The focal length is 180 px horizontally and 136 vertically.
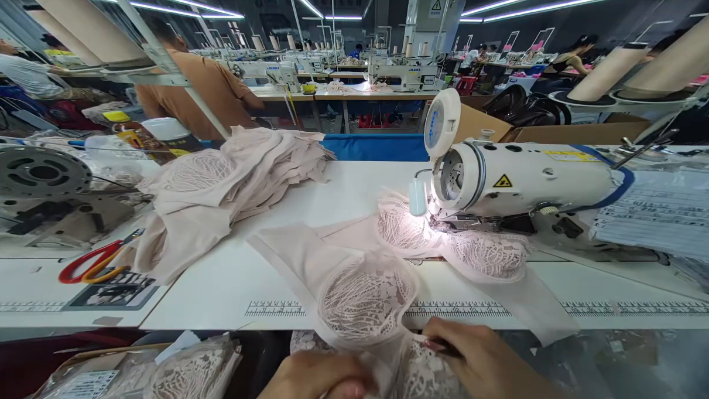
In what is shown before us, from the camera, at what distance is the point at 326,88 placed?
1.524 meters

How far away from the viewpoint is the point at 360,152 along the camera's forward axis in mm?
837

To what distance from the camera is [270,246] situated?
0.383 meters

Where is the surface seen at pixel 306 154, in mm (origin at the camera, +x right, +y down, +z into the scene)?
(-122, -159, 494)

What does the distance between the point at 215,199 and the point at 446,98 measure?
0.408 metres

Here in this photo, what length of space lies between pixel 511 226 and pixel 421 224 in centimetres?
22.8

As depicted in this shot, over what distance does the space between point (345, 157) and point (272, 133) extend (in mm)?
418

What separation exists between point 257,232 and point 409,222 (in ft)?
1.034

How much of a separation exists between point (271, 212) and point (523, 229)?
0.576m

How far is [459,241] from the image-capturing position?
0.352 m

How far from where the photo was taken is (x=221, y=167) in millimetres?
363

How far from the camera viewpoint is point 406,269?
0.325m

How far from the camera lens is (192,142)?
1.571 feet

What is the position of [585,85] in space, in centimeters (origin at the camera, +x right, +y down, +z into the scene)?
(47.4, -31.0, 32.9)

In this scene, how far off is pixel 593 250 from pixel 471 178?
0.395m

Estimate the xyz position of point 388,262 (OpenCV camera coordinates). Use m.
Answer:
(0.063, 0.149, 0.330)

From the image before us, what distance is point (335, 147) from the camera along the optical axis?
0.821 m

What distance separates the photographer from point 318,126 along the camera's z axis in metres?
2.024
